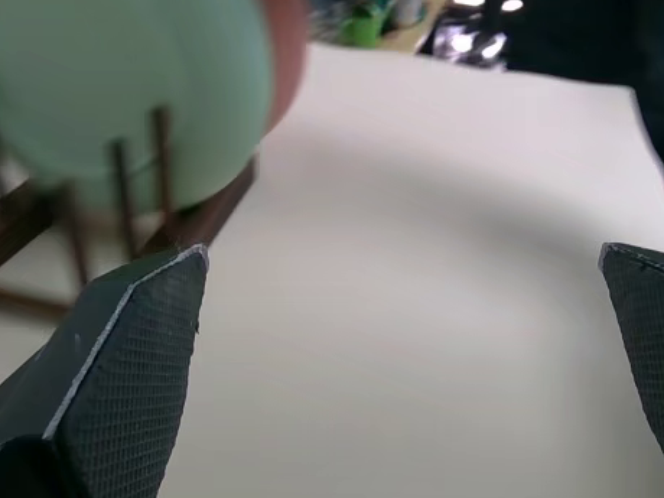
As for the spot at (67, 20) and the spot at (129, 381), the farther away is the spot at (67, 20).
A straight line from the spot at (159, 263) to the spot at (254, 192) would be 32.8 cm long.
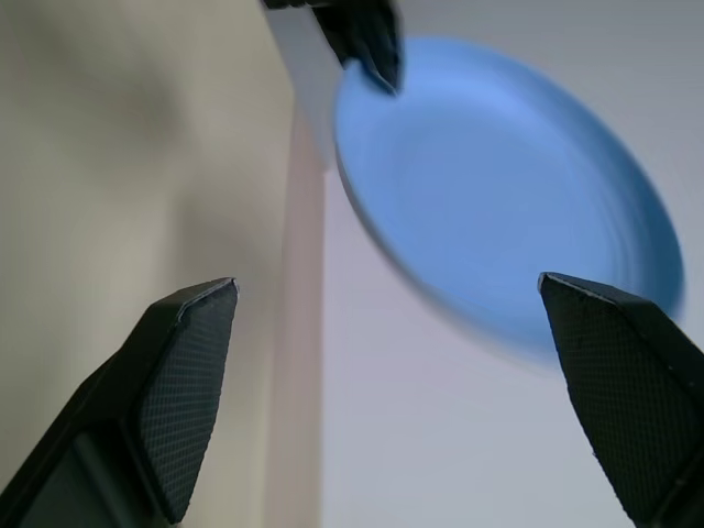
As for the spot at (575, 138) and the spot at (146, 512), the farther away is the spot at (575, 138).
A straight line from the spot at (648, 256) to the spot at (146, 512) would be 26.7 cm long.
